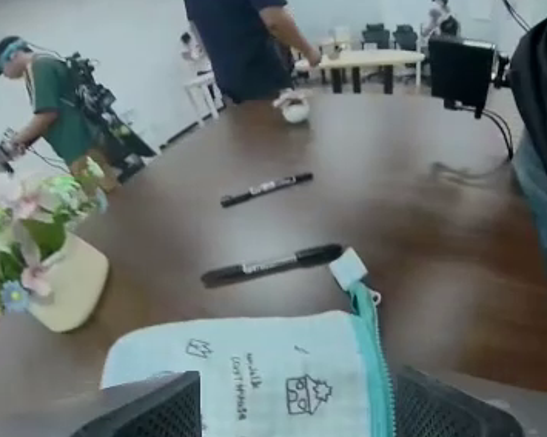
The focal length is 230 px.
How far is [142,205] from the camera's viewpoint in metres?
0.434

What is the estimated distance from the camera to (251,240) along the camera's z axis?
10.95 inches

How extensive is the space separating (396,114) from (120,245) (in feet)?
2.013

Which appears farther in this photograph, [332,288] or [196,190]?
[196,190]

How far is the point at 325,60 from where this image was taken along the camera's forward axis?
4.914 feet

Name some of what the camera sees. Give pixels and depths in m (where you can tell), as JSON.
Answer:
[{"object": "table", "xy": [449, 251], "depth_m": 0.195}, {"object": "pencil pouch", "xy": [273, 414]}]

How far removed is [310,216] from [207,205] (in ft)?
0.554

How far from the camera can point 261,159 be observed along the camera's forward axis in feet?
1.443

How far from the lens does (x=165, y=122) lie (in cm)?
332.4

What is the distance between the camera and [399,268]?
0.648 feet

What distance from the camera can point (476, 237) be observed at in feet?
0.645

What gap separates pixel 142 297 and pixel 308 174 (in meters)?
0.282

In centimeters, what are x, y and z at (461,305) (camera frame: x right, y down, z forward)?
(16.0, 7.0, 15.2)

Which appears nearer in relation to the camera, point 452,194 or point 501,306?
point 501,306

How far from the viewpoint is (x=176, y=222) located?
1.157ft

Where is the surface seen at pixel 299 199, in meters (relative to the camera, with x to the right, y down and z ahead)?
(0.035, -0.027, 0.317)

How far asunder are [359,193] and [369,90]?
382.7cm

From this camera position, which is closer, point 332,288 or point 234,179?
point 332,288
